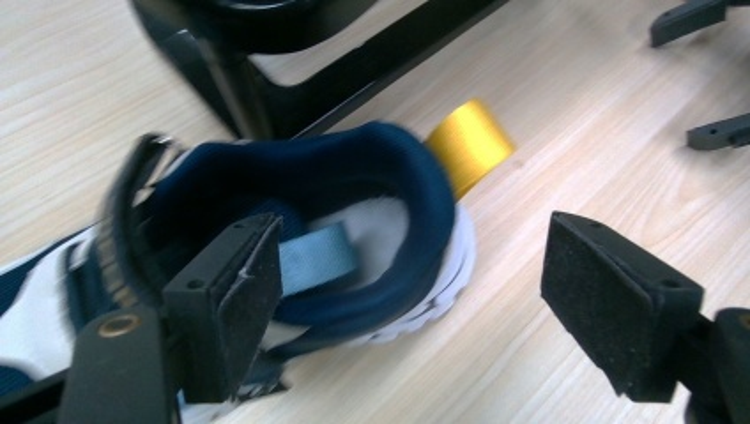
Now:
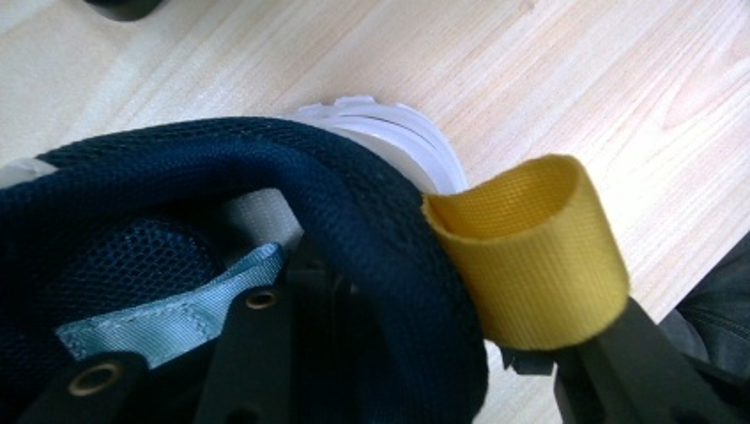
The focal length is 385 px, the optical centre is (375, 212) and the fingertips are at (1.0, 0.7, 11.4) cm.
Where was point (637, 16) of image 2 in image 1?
[600, 171]
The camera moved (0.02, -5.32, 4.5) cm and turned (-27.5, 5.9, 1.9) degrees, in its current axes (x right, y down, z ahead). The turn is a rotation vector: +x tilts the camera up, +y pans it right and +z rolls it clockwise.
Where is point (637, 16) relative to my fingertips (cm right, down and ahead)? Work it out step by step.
Same point in image 1: (600, 171)
Lens distortion: small
Without the rotation = (600, 171) rotated by (27.5, -5.9, -1.9) degrees = (581, -43)
Parallax in y = -43 - 16 = -59 px
Pixels from centre = -43 - 212 = -255 px
Depth = (focal length × move down - pixels from centre × move ahead) / parallax = (385 × (-5.32) - (-255) × 4.5) / (-59) = (-2048.2 - (-1147.5)) / (-59) = -900.7 / (-59) = 15.3 cm
Right of the camera = (x - centre x) × depth / focal length = (637 - 375) × 15.3 / 385 = 10.4 cm
Down from the camera = (y - centre y) × depth / focal length = (16 - 212) × 15.3 / 385 = -7.8 cm
Offset = (right, down, depth) - fingertips = (10.4, -7.8, 15.3) - (1.0, 0.7, 11.4) = (9.4, -8.5, 3.9) cm
Would closing now pinch that exact spot? no
